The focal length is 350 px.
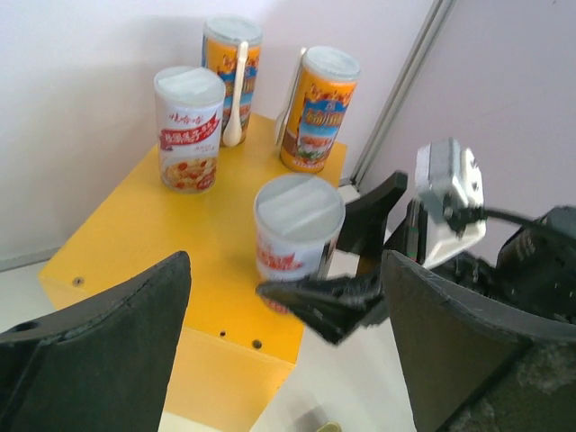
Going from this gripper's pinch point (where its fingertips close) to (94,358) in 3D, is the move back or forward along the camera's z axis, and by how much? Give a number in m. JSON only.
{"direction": "back", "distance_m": 0.071}

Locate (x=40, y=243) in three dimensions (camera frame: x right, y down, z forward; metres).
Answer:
(-0.487, 0.052, 0.675)

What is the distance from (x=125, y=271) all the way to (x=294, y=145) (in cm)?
24.4

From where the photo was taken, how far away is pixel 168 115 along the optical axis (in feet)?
1.075

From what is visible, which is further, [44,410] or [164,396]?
[164,396]

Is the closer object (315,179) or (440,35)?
(315,179)

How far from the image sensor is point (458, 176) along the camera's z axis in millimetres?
193

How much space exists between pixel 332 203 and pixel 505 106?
60.0cm

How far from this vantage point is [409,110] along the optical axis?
2.827ft

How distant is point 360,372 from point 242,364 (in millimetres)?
417

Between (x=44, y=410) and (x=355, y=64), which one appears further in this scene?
(x=355, y=64)

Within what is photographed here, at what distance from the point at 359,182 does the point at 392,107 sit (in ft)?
0.853

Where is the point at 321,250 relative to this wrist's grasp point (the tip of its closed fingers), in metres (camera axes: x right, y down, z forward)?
(0.024, 0.005, 0.097)

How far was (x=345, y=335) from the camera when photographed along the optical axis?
0.875 feet

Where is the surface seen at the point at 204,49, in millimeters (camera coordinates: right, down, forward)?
(-97, -189, 392)

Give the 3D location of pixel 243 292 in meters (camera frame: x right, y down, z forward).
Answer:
(-0.045, 0.073, 0.336)

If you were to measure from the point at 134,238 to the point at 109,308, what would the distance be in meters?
0.282

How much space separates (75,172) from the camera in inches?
23.63

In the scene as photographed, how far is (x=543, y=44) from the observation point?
59.7 cm

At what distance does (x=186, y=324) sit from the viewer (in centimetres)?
30.4

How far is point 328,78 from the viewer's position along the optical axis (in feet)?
1.214

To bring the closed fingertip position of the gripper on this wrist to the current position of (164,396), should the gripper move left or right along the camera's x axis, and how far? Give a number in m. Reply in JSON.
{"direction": "left", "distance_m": 0.042}

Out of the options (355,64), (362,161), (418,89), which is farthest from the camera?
(362,161)

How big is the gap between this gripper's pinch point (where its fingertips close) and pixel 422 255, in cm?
12.1

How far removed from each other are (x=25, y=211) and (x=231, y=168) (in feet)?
1.397

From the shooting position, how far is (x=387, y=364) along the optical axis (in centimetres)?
69.3

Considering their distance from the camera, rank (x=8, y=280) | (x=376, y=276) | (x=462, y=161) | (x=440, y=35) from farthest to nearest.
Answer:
(x=440, y=35) > (x=8, y=280) > (x=376, y=276) > (x=462, y=161)
